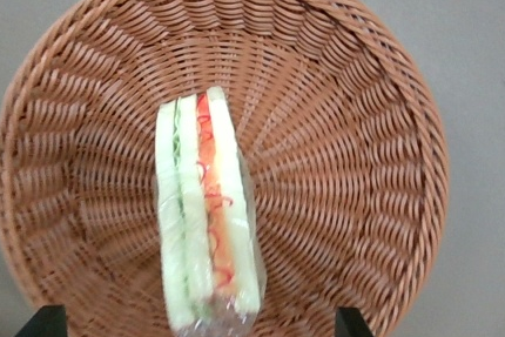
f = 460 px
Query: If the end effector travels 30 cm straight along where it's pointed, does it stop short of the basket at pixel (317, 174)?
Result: no
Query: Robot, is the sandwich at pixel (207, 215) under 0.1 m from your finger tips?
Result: yes
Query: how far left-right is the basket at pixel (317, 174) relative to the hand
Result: 2.8 in to the right
